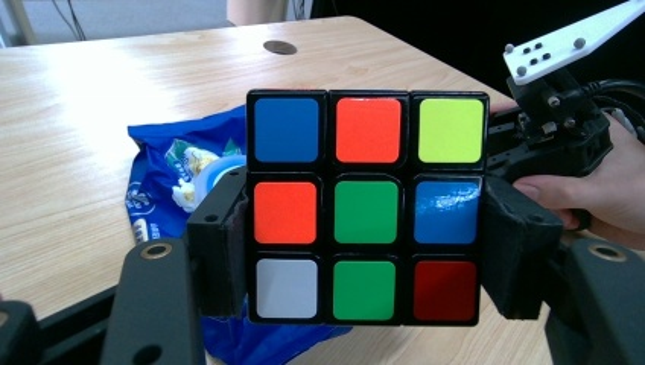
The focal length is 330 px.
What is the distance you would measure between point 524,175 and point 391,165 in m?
0.20

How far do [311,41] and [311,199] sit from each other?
1.597 ft

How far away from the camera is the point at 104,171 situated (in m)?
0.25

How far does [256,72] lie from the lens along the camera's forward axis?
410 millimetres

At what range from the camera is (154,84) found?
0.35 m

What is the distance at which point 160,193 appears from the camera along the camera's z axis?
0.727ft

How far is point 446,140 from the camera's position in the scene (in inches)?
3.34

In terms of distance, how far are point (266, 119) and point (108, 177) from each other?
215mm

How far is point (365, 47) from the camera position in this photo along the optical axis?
547 mm

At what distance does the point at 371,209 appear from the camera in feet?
0.28

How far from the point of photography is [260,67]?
16.59 inches

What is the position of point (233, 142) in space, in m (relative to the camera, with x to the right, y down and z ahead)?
(-0.072, -0.033, 0.273)

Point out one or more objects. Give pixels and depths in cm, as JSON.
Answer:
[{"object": "cube", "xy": [365, 206], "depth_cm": 8.6}, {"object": "pack", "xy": [163, 183], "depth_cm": 22.0}]

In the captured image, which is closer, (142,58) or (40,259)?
(40,259)

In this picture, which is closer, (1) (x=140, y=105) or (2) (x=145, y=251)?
(2) (x=145, y=251)

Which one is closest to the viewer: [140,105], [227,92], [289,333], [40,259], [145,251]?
[145,251]

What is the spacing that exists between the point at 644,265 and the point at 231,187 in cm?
9.1

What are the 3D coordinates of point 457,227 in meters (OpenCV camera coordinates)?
(0.036, 0.012, 0.086)
